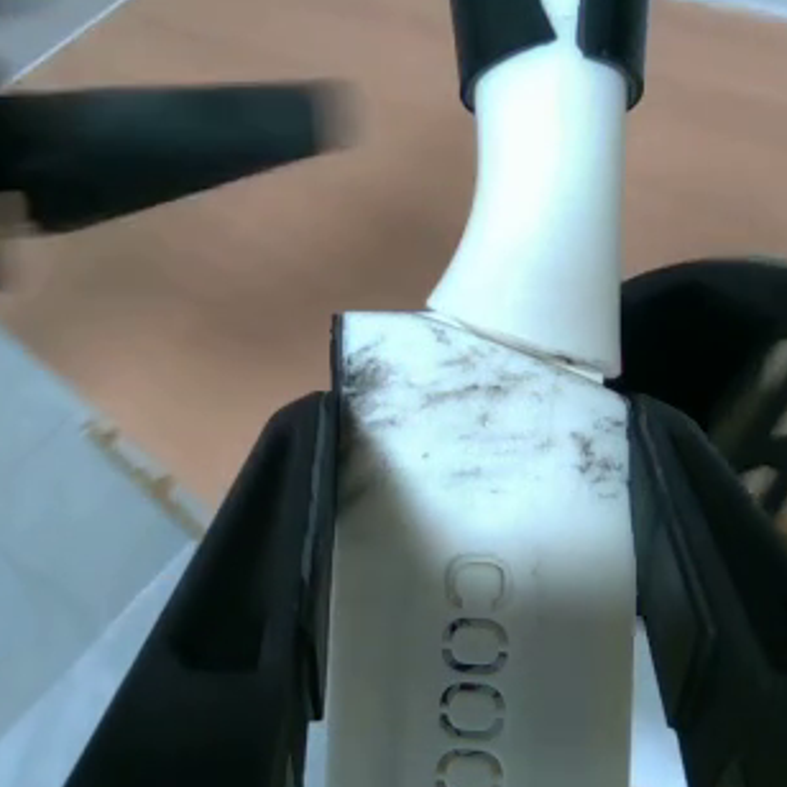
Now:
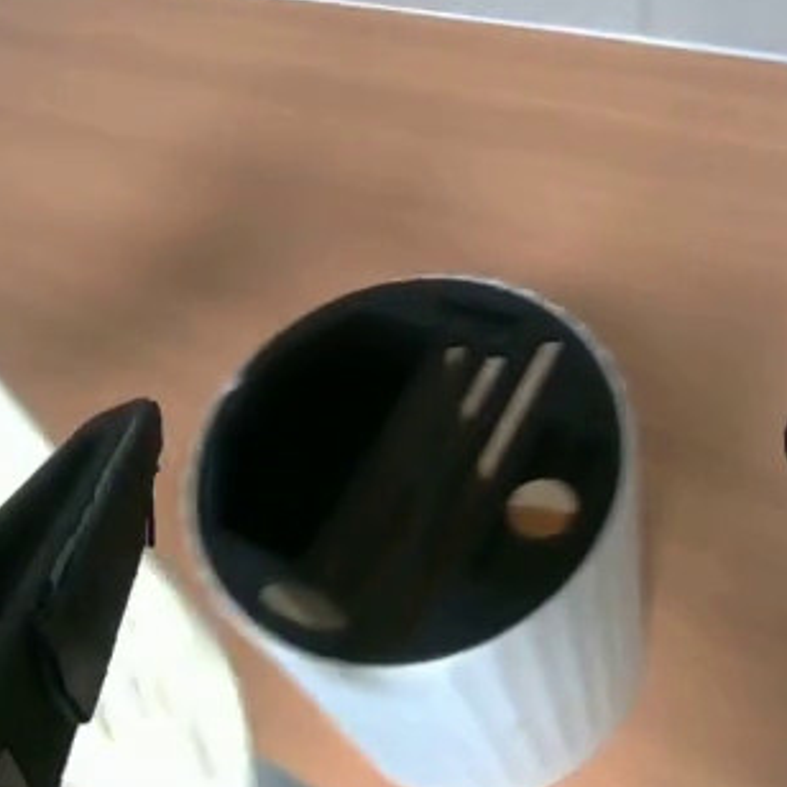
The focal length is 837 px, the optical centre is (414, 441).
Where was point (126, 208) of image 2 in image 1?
[352, 155]
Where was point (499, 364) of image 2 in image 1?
out of view
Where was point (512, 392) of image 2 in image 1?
out of view
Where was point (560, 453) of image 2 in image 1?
out of view
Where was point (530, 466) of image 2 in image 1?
out of view
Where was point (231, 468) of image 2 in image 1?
hidden
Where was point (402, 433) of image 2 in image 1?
[734, 413]
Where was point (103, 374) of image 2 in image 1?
[319, 313]
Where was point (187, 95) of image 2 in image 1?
[421, 51]
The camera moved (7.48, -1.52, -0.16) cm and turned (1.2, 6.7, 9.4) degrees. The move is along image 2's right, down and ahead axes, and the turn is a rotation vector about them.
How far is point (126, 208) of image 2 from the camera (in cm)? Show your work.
Same point in image 1: (352, 155)
Lens distortion: small
Without the rotation = (352, 155) rotated by (-1.2, -6.7, -9.4) degrees = (208, 191)
Shift in x = 208 - 126 = 82 px
Pixels from centre = 208 - 414 = -206 px
Depth = (focal length * move right - pixels from centre * move ahead) / shift = (837 * 7.48 - (-206) * (-0.16)) / 82 = (6260.76 - 32.96) / 82 = 6227.8 / 82 = 75.9 cm
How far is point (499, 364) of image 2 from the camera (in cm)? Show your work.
Same point in image 1: out of view, so can't triangulate
Estimated depth ~ 29.0 cm
